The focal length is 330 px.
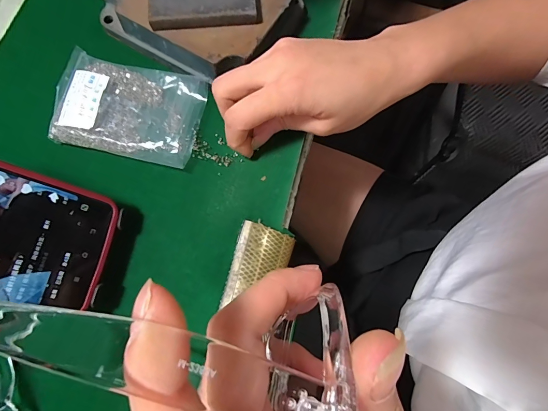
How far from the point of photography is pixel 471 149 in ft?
2.430

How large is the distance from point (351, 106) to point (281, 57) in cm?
5.6

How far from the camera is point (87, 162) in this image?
0.252m

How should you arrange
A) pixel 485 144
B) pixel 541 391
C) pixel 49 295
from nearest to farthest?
pixel 541 391, pixel 49 295, pixel 485 144

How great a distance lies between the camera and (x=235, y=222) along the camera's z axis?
246 millimetres

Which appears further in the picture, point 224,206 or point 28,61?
point 28,61

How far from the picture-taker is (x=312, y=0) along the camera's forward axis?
300 mm

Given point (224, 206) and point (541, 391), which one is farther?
point (224, 206)

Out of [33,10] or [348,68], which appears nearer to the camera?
[348,68]

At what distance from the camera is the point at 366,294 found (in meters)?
0.415

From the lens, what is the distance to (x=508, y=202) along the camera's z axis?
0.694 feet

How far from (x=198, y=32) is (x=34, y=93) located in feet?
0.487

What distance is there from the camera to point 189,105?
265mm

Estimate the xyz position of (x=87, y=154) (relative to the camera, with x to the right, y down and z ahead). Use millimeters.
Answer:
(-147, -40, 253)

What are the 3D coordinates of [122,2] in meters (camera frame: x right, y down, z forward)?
(-0.120, -0.160, 0.256)

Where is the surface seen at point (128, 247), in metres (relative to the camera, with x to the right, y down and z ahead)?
(-0.107, 0.031, 0.237)

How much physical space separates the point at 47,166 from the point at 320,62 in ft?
0.712

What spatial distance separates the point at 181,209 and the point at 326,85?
13.6cm

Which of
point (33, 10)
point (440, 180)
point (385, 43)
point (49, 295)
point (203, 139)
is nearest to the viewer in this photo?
point (49, 295)

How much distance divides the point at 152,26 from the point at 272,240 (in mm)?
185

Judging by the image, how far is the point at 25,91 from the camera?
0.880 ft

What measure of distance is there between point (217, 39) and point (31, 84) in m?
0.166

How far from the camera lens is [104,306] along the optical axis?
0.725ft
